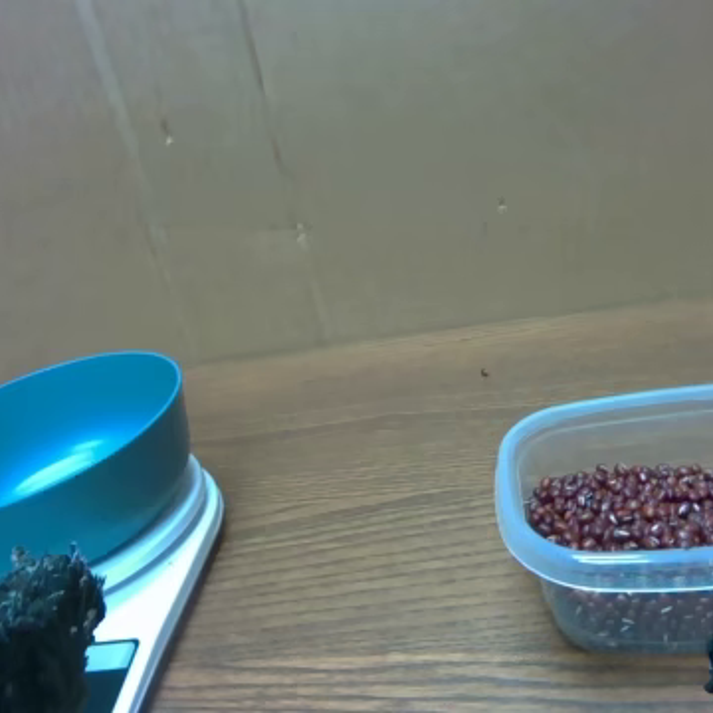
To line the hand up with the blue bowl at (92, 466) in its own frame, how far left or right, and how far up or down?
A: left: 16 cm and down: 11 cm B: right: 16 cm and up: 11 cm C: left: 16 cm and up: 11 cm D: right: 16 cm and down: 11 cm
A
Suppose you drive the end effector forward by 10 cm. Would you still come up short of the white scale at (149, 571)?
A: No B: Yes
B
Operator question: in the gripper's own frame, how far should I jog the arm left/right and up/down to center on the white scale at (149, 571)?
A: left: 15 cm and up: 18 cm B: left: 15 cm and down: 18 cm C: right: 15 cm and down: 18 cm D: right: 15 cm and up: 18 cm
B
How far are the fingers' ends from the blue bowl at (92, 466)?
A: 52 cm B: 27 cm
B
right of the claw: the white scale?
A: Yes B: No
B
